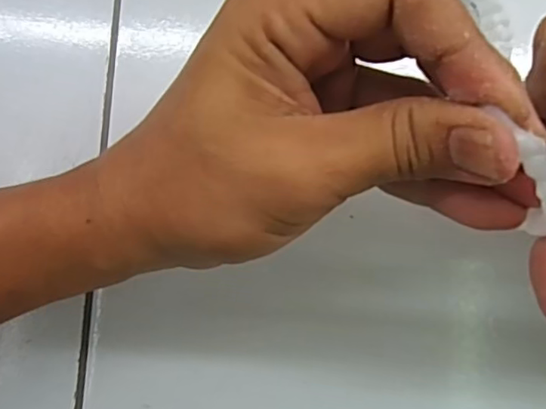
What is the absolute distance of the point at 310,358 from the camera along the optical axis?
0.281m

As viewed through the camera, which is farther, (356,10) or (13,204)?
(13,204)

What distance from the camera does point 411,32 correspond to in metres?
0.159

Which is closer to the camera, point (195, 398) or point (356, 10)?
point (356, 10)

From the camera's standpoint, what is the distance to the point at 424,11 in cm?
15.5

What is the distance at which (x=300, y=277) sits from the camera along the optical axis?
278mm

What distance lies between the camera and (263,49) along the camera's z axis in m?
0.171

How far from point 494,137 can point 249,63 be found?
0.225ft

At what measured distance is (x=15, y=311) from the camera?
20.1cm

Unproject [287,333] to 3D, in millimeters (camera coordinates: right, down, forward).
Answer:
(5, 57, 278)

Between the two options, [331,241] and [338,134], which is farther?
[331,241]

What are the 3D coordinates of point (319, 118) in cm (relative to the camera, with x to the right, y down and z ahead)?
(1.3, -2.7, 17.6)

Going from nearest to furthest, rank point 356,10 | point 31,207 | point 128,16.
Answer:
point 356,10, point 31,207, point 128,16

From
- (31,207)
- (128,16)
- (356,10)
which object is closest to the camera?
(356,10)

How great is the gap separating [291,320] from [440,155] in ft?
0.433

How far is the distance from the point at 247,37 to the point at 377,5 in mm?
38

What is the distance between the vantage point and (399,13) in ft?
0.517

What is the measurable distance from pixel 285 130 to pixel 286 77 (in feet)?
0.060

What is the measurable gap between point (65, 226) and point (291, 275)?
120 mm

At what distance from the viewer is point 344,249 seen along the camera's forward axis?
0.282 meters

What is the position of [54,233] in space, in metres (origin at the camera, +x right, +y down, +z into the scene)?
(-0.072, 0.010, 0.187)

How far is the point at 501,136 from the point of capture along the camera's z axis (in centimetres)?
15.6

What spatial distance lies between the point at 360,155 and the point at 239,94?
0.039 metres
